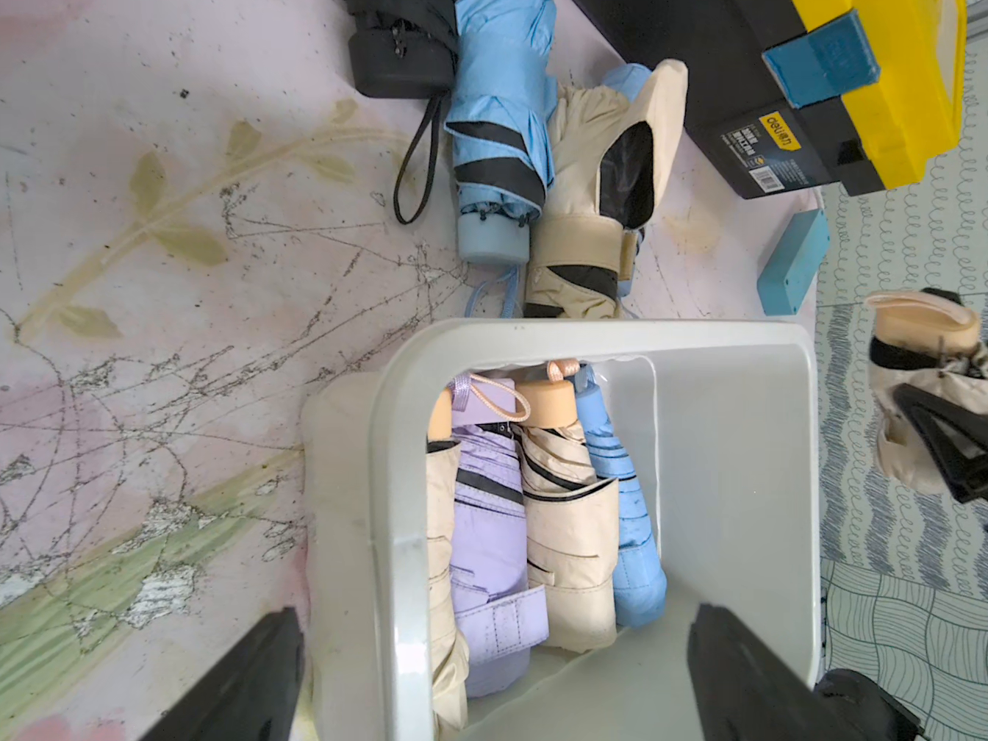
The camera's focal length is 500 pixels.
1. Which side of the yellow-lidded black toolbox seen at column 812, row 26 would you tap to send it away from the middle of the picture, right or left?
left
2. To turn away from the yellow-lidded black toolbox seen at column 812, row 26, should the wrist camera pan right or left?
left
